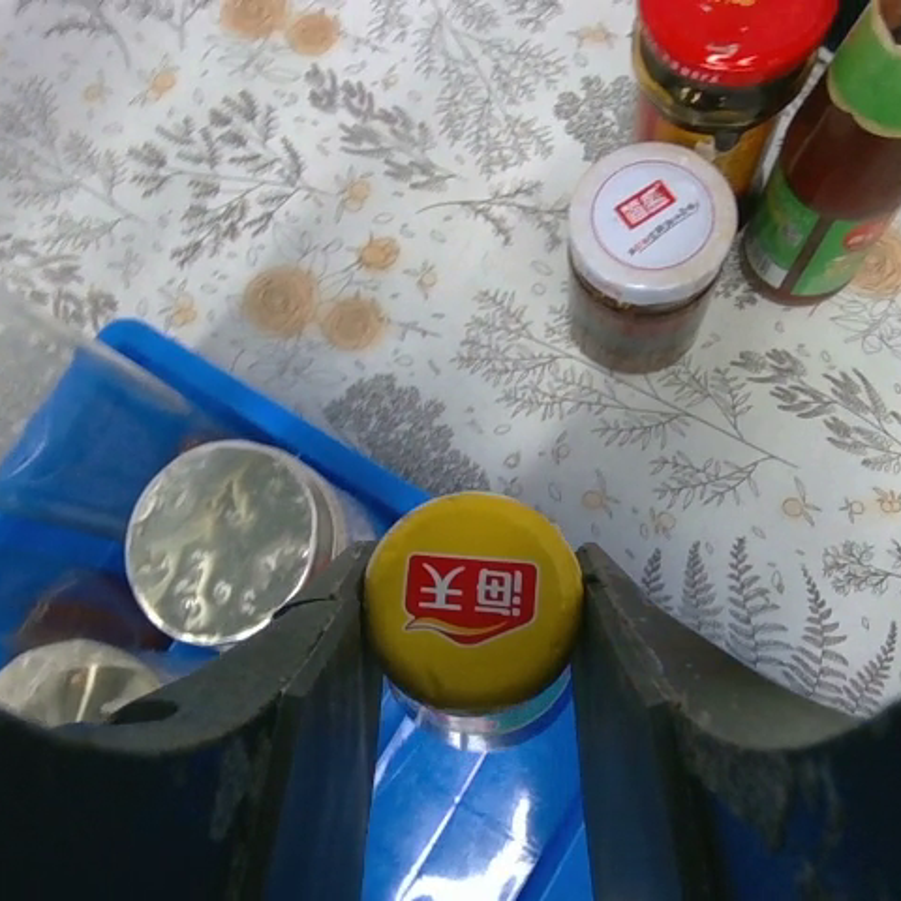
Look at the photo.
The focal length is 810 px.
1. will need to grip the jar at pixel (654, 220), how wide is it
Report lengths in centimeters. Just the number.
5.6
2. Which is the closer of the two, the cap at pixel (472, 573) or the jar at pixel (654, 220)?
cap
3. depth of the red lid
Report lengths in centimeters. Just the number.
26.4
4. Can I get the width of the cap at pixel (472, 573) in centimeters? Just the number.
3.1
